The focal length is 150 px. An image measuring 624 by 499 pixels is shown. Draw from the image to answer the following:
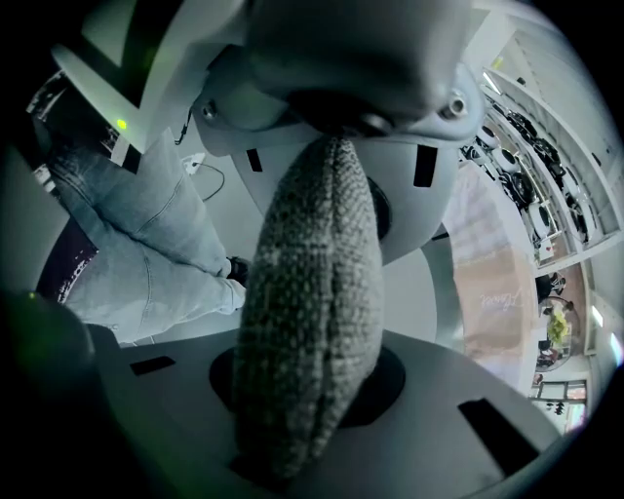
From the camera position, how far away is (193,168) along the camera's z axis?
0.902 metres

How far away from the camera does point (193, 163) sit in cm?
91.2

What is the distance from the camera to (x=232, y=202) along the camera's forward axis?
3.016 ft

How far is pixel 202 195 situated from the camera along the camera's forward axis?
0.881m

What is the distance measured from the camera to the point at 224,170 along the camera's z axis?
0.979 meters

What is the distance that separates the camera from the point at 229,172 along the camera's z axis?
98.2cm

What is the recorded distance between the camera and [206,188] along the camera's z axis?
0.904 meters
